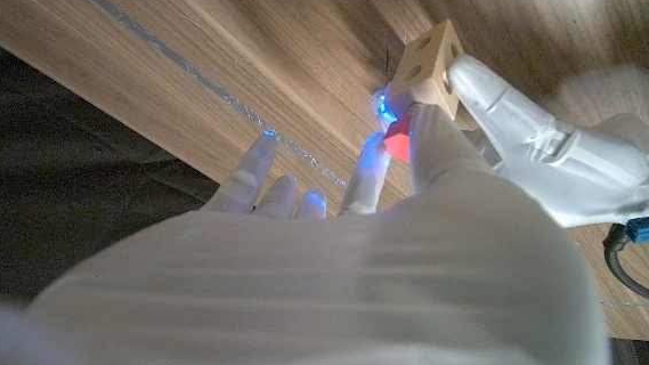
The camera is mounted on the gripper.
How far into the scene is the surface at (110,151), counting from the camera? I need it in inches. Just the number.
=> 18.7
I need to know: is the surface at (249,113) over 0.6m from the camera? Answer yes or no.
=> no
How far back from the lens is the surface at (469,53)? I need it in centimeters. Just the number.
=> 24.7
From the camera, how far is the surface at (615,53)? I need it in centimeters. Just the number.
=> 22.1
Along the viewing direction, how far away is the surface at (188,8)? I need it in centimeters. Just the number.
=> 28.6
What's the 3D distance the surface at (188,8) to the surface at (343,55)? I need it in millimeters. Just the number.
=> 178
